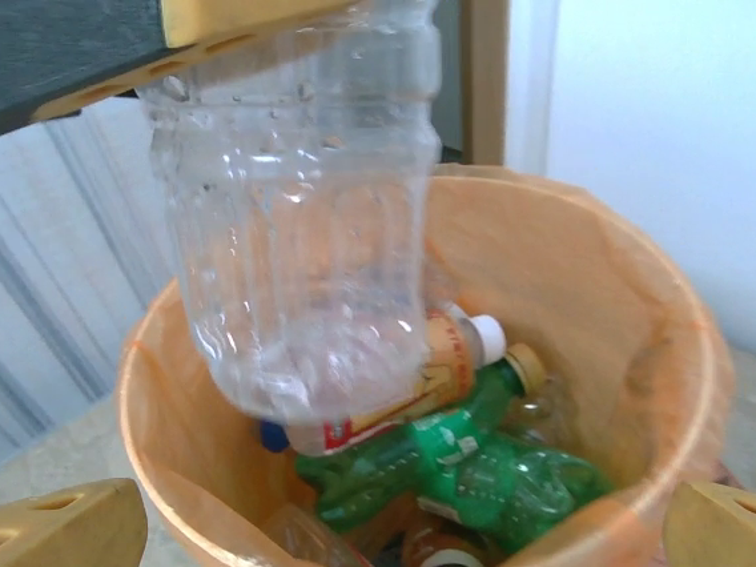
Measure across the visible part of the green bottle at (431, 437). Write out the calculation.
Physical span ≈ 15.5 cm
Edge pixels: (318, 496), (545, 379)
Span in pixels = √((545 − 318)² + (496 − 379)²) = 255 px
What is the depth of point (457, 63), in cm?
71.5
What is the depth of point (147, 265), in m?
0.680
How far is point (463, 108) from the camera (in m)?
0.752
